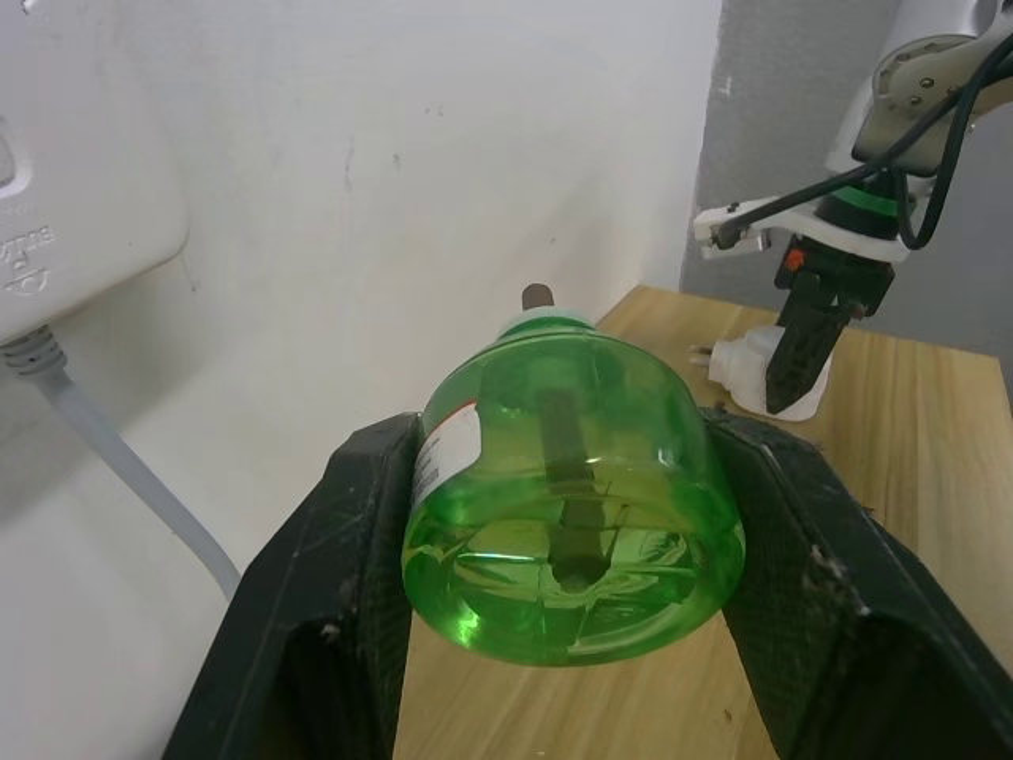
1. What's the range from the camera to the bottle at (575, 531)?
Approx. 0.08 m
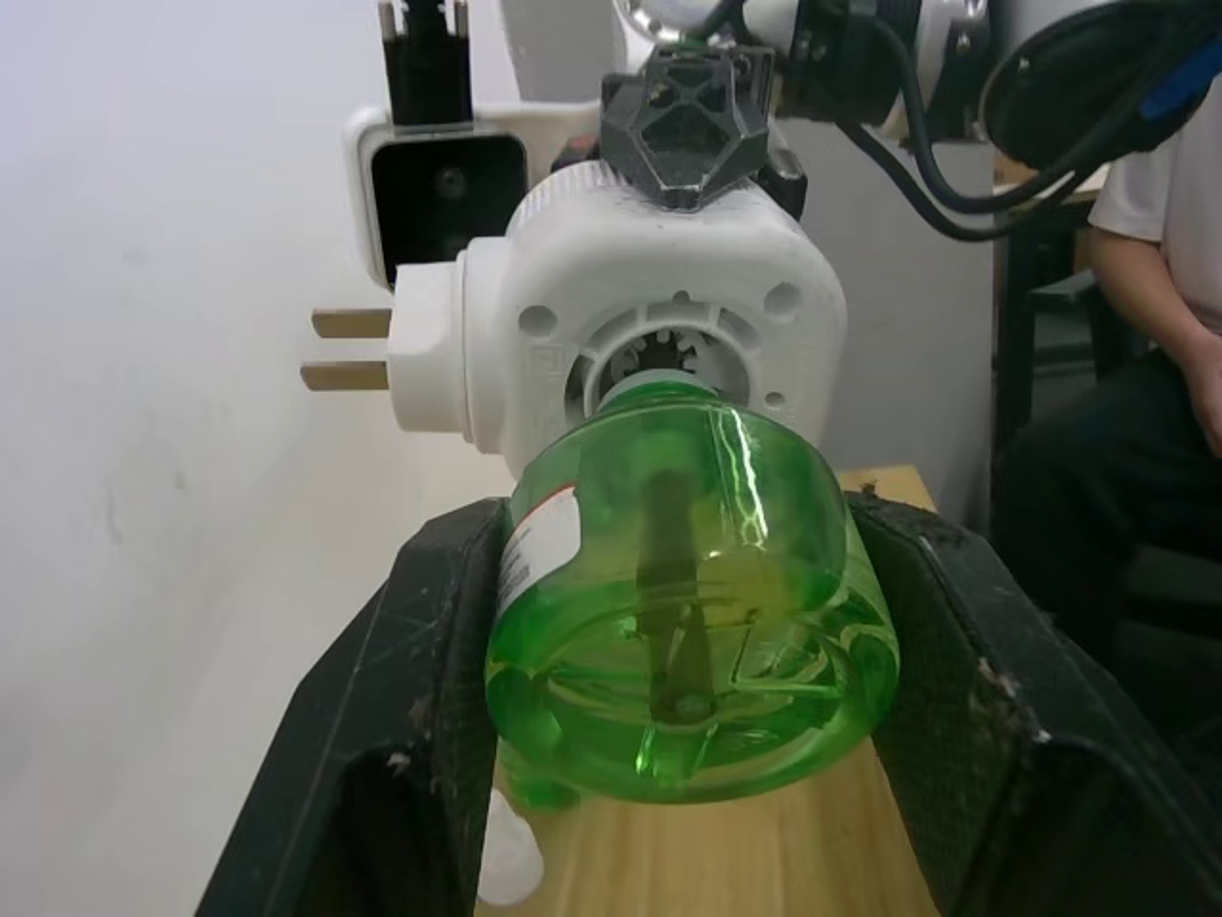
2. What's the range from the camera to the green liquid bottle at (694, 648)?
Approx. 0.07 m
